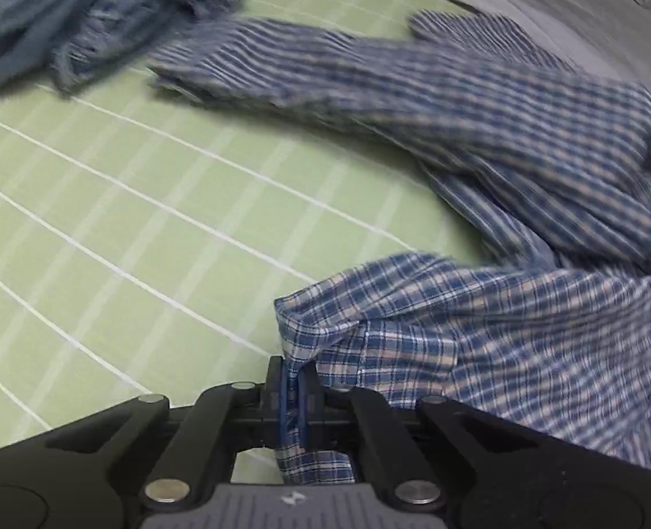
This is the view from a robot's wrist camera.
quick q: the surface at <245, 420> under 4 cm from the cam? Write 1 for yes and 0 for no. 0
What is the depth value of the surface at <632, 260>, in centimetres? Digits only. 23.1
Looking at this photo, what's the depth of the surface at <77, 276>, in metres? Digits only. 0.214
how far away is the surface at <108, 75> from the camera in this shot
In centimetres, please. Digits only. 28.6
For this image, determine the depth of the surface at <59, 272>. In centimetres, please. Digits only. 21.3
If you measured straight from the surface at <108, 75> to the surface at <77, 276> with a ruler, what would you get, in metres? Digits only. 0.179
